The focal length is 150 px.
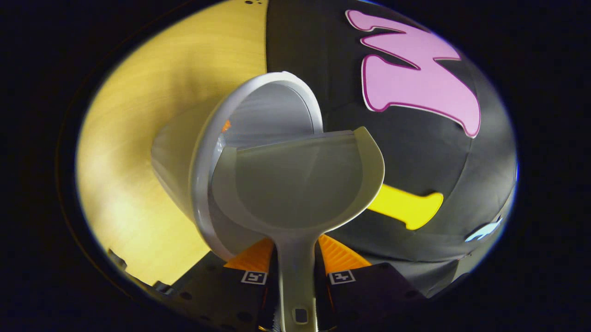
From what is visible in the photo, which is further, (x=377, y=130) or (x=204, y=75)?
(x=377, y=130)

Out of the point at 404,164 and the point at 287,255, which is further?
the point at 404,164

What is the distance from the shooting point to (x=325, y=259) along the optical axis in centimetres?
8.6

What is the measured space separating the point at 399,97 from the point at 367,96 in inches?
3.65

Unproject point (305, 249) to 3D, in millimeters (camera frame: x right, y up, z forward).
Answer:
(7, -73, 102)

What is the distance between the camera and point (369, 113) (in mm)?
361

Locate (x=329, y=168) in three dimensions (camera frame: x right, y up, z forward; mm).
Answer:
(38, 1, 165)

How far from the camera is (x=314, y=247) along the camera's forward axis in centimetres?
10.4

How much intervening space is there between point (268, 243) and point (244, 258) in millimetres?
32

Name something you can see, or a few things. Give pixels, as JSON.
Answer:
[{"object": "desktop", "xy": [129, 138]}, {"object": "pale dustpan", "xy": [295, 184]}, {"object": "white garbage bin", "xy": [208, 152]}]

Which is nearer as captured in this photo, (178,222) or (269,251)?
(269,251)

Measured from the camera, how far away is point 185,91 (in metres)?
0.14

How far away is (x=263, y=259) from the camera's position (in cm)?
8.7

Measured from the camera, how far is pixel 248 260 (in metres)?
0.08

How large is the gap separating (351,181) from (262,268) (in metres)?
0.13

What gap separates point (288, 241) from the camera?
111 mm

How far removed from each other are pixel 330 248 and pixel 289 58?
19.09 inches

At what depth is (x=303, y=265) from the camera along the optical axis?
8.6 centimetres
